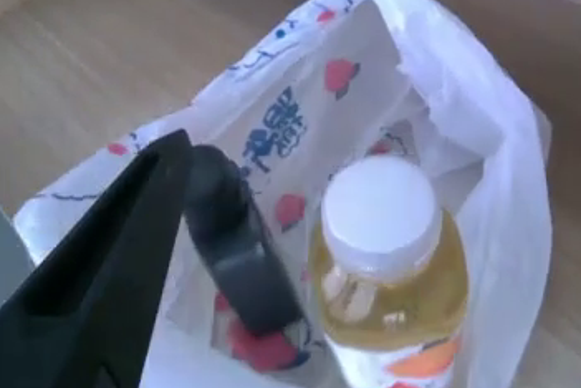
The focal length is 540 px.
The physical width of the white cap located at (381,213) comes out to 1.5 inches.
